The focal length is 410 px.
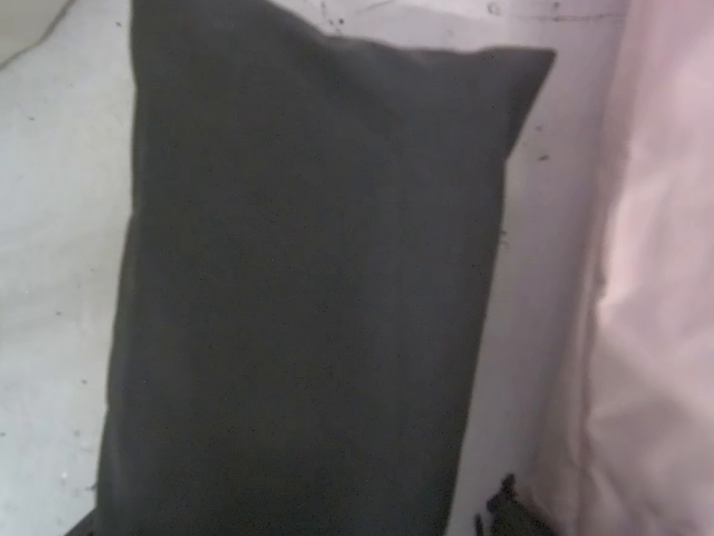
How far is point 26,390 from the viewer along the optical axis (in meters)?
0.088

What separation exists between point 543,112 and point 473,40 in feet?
0.075

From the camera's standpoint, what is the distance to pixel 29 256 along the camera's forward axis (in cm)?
8.9

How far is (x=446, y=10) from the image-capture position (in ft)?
0.336

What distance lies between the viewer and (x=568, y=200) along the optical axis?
0.340 ft

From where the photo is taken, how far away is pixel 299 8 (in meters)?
0.099

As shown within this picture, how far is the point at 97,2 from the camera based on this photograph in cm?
9.4

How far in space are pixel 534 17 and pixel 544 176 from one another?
0.035 metres

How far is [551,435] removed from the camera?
9.8 cm

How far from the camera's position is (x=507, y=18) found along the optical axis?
4.08 inches

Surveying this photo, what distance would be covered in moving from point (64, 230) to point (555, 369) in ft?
0.396

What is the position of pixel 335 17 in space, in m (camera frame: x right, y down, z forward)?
(-0.006, -0.055, 0.100)

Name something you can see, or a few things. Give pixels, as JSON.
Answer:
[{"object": "black sleeve", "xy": [310, 249]}]

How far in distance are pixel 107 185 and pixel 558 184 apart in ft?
0.350

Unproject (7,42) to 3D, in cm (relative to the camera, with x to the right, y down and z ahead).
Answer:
(-7.7, -4.7, 8.5)
